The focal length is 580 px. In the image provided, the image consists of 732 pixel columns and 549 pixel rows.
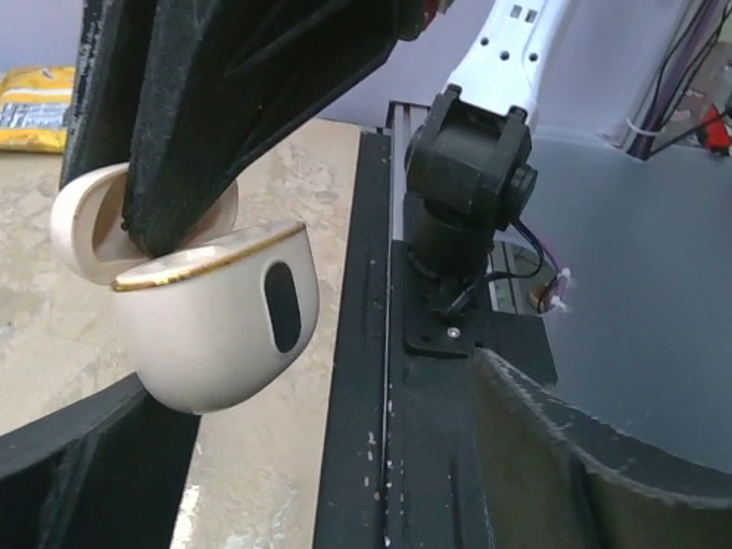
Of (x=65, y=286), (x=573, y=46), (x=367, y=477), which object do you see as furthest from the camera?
(x=573, y=46)

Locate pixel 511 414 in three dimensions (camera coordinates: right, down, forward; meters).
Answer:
(0.026, 0.025, 0.104)

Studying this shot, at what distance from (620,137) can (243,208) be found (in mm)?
470

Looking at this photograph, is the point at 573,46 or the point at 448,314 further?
the point at 573,46

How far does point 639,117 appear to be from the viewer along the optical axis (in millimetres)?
675

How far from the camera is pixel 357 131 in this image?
2.162ft

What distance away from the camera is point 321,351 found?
1.368ft

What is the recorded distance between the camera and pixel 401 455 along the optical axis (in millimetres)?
362

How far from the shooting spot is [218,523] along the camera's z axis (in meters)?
0.319

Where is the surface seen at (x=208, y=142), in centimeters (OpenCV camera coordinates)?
(-3.2, -2.7, 11.5)

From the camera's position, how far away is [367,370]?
16.24 inches

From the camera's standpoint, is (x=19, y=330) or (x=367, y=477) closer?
(x=367, y=477)

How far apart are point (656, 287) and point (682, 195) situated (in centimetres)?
18.7

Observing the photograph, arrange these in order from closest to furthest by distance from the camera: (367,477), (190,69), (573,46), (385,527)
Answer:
(190,69) < (385,527) < (367,477) < (573,46)

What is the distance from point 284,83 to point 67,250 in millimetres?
60

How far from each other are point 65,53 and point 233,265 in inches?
27.71

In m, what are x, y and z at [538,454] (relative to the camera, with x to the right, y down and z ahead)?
(0.027, 0.028, 0.090)

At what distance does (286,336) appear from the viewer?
11.8 cm

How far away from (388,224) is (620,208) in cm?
25.3

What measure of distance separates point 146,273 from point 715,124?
0.815m

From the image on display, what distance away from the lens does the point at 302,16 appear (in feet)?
0.384

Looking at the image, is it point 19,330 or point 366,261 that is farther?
point 366,261

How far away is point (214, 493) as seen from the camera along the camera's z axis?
33.0 centimetres
